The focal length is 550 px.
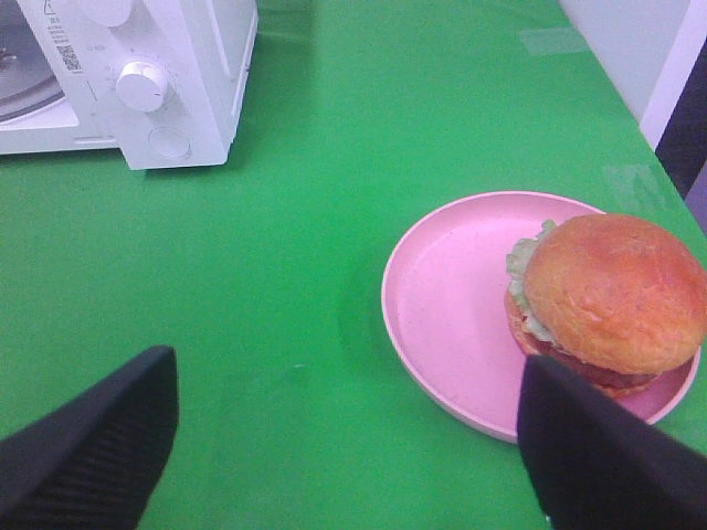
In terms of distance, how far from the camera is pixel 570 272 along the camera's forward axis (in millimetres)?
318

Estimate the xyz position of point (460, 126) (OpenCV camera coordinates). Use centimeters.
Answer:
(10.5, -11.8, 54.9)

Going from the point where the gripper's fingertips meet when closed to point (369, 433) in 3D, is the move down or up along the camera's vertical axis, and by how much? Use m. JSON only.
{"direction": "down", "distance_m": 0.081}

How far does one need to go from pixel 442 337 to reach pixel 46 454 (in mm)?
332

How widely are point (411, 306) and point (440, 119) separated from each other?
234 millimetres

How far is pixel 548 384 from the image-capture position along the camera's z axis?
0.338 feet

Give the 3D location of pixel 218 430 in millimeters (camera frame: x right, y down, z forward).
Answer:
(-89, 121, 363)

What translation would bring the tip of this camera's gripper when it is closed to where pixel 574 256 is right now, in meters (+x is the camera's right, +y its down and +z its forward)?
(0.123, -0.032, 0.204)

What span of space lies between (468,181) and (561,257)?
0.18 m

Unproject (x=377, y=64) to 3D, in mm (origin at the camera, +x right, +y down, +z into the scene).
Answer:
(27, -207, 635)

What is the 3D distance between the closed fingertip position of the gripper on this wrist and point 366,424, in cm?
25.2

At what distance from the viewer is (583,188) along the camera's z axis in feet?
1.58

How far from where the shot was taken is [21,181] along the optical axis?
545 millimetres

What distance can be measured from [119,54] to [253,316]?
0.22 metres

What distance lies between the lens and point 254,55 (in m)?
0.67

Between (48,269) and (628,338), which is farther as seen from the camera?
(48,269)

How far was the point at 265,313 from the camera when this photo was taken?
0.42m

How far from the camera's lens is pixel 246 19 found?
2.031 feet

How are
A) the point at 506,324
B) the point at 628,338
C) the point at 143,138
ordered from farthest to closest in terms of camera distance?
the point at 143,138 > the point at 506,324 > the point at 628,338

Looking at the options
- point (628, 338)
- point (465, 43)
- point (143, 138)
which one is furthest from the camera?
point (465, 43)

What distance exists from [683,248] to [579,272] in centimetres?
5.8

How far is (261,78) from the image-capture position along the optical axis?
0.63 metres

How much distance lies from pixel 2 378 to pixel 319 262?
243 millimetres

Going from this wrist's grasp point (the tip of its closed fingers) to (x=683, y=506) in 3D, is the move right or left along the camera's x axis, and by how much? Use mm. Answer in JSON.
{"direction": "right", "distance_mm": 34}

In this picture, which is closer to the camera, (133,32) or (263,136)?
(133,32)

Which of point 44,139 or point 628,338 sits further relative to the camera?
point 44,139

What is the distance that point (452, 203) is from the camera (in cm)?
43.9
